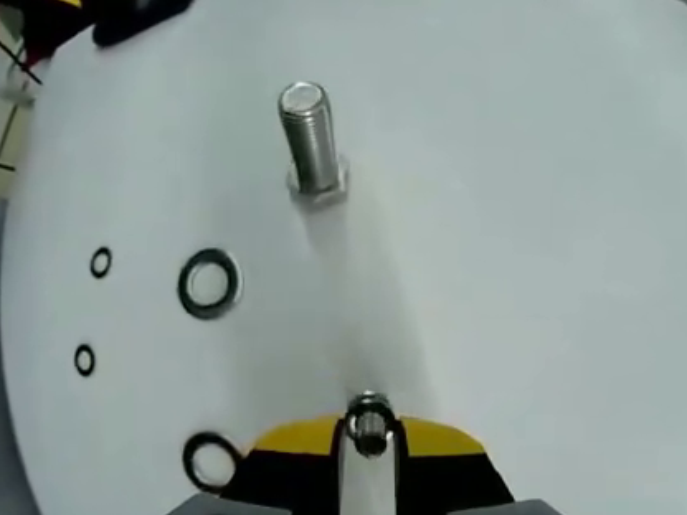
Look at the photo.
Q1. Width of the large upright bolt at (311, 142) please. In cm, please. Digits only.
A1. 1.8

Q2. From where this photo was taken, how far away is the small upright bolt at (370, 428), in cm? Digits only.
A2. 11.4

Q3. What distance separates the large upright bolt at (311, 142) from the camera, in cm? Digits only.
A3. 12.7

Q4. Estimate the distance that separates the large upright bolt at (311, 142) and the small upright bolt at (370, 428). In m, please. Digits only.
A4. 0.107

